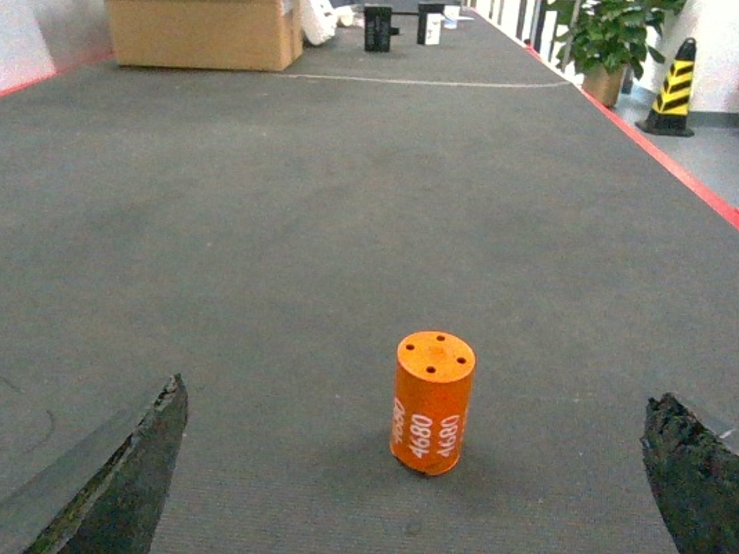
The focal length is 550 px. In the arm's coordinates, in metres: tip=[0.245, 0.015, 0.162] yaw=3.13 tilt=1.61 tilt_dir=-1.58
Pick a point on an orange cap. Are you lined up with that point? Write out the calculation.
Orange cap: pixel (431, 401)
Spot straight below the gripper: below the image
Error right in the image ≈ 0.038 m
Error up in the image ≈ 0.157 m
Image right, in the arm's axes = (cos(yaw), sin(yaw)) = (cos(3.13), sin(3.13)) = (-1.000, 0.012)
Image up, in the arm's axes = (-sin(yaw), cos(yaw)) = (-0.012, -1.000)
Move = error right × image right + error up × image up = 0.038 × (-1.000, 0.012) + 0.157 × (-0.012, -1.000) = (-0.040, -0.157) m
Target = tip + move = (0.245, 0.015) + (-0.040, -0.157) = (0.205, -0.142) m
Length of the move = √((-0.040)² + (-0.157)²) = 0.162 m
Lined up (within 0.02 m)? 0.162 ≥ 0.02, so no
